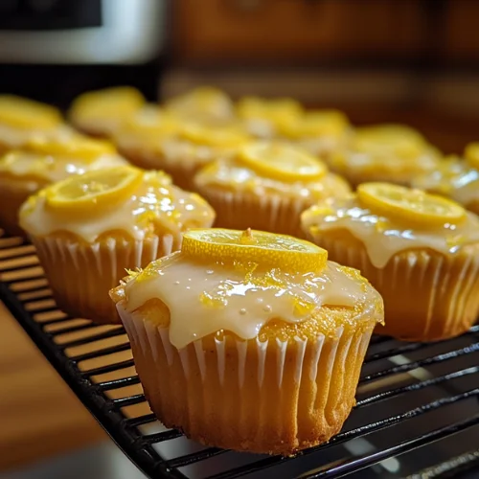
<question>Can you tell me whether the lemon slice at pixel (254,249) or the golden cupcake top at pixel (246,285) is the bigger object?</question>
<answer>The golden cupcake top</answer>
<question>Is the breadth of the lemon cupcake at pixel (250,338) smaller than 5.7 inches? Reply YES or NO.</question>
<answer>YES</answer>
